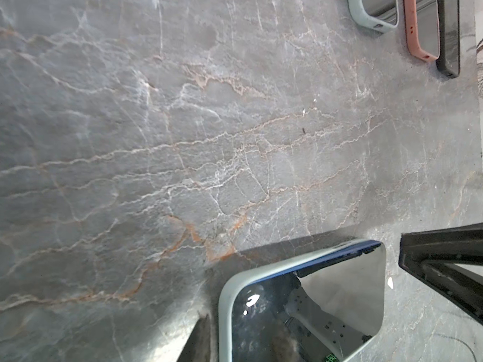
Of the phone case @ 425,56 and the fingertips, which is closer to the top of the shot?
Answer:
The phone case @ 425,56.
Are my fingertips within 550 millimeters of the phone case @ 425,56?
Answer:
Yes.
